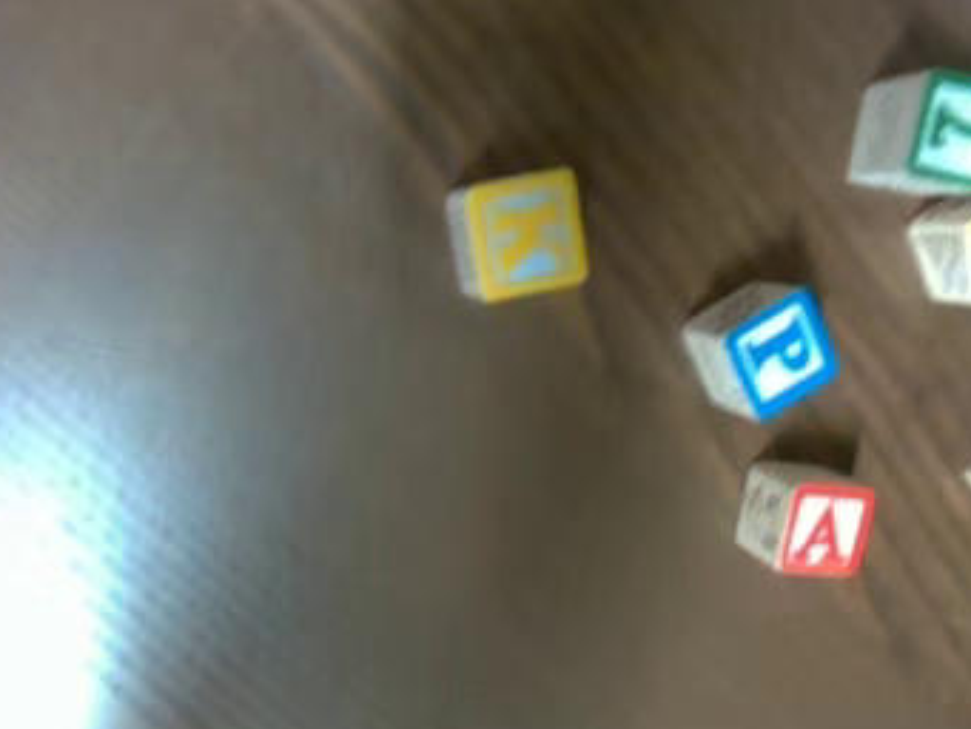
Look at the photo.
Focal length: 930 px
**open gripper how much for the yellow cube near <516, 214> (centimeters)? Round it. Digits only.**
3

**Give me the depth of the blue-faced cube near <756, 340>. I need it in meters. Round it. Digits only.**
0.27

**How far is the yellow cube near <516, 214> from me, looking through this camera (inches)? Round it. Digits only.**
10

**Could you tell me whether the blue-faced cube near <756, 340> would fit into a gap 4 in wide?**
Yep

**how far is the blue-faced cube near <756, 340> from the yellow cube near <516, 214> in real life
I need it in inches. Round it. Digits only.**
3

